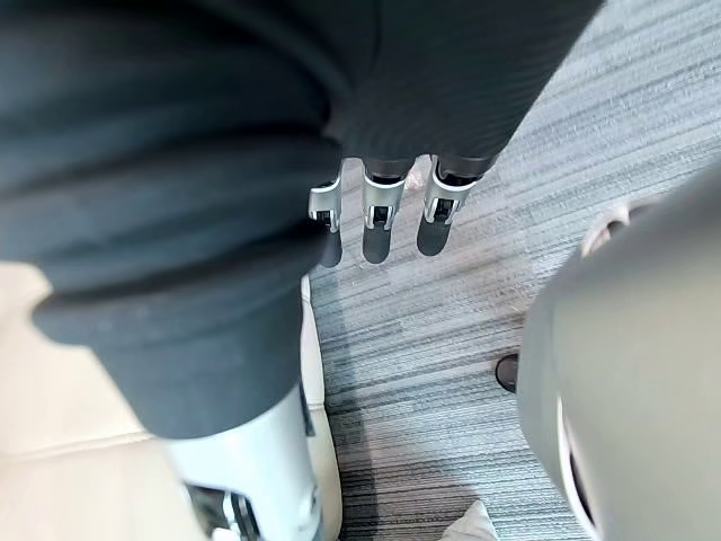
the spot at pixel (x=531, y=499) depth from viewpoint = 19.0 in.
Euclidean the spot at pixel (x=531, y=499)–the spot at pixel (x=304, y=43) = 24.1 in.
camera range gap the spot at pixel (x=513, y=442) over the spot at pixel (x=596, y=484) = 16.6 in.
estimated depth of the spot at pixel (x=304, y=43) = 1.6 in.
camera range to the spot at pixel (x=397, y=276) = 24.6 in.
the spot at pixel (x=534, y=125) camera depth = 21.7 in.
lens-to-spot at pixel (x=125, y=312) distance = 1.7 in.
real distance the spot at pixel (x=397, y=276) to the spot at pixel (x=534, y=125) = 13.1 in.
